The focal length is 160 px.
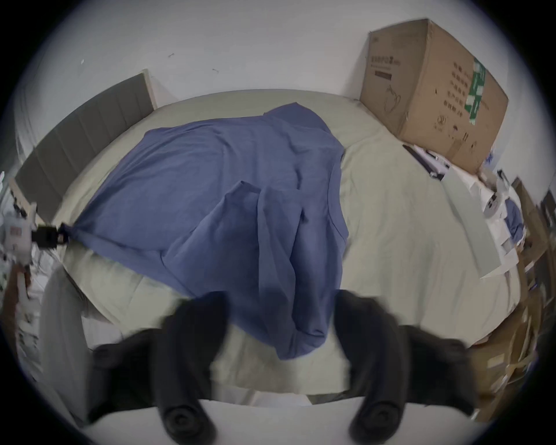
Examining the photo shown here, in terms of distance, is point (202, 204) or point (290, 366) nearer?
point (290, 366)

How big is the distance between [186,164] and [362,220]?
0.335 m

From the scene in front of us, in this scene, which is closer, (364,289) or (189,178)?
(364,289)

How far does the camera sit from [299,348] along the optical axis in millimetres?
105

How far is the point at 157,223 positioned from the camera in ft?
0.672

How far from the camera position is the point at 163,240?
18.8 centimetres

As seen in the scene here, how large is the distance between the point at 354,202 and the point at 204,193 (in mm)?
230

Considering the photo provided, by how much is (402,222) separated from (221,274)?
10.40 inches

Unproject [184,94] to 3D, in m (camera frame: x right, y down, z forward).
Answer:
(-0.679, -0.929, 0.826)

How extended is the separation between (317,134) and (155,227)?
36.9 centimetres

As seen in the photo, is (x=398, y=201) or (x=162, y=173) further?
(x=162, y=173)

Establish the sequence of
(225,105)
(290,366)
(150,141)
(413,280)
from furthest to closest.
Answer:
(225,105)
(150,141)
(413,280)
(290,366)

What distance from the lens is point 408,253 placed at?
0.599 feet

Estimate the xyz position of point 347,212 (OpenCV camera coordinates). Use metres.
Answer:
(0.100, -0.015, 0.223)

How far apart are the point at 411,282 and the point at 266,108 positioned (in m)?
0.623

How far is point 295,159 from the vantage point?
0.284 metres

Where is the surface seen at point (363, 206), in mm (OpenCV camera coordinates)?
(132, -26, 231)

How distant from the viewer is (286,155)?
29.2 cm

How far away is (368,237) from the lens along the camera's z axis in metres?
0.199

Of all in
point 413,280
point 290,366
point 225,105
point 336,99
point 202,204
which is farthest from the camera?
point 336,99

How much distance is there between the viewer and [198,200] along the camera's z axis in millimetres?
230

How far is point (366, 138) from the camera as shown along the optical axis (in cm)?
37.5

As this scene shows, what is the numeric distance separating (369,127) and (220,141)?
1.550 ft
